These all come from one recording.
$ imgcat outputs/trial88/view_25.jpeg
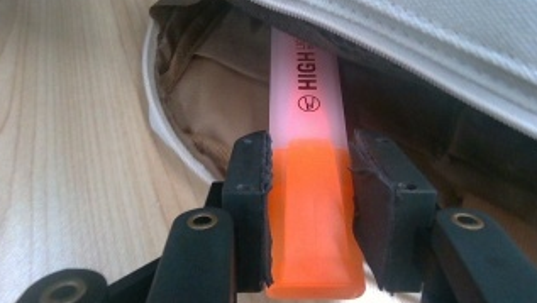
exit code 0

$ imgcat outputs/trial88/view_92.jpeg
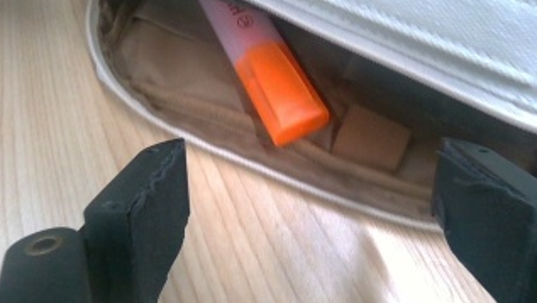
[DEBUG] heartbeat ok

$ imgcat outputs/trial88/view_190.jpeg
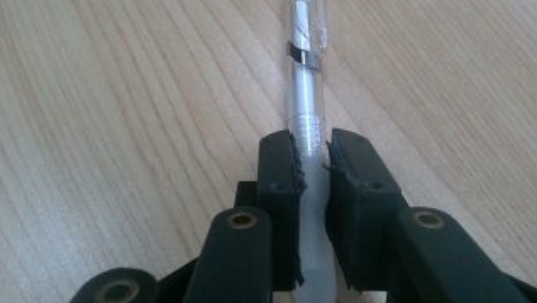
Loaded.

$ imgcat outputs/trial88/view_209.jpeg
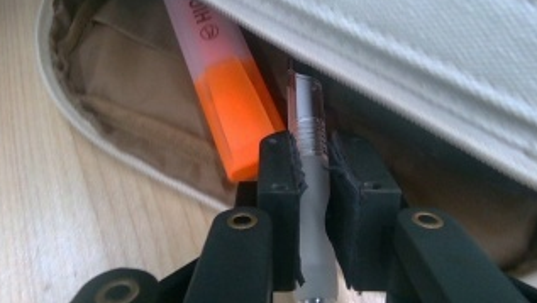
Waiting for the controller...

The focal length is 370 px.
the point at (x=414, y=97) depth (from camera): 77 millimetres
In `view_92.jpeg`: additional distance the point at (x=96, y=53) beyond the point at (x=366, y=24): 67 millimetres
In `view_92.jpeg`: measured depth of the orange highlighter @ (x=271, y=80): 145 millimetres
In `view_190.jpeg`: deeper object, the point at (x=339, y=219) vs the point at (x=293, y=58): the point at (x=293, y=58)
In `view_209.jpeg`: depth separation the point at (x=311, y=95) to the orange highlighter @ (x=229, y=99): 20 millimetres
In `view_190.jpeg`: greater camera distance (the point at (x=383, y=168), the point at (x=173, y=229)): the point at (x=173, y=229)
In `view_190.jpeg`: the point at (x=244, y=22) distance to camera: 137 millimetres
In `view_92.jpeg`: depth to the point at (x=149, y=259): 73 millimetres
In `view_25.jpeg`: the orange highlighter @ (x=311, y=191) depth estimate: 83 millimetres
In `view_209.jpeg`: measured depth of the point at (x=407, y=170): 134 millimetres
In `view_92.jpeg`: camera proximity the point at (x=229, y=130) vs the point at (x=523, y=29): the point at (x=523, y=29)
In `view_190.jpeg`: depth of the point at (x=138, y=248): 111 millimetres
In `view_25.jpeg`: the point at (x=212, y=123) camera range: 150 millimetres
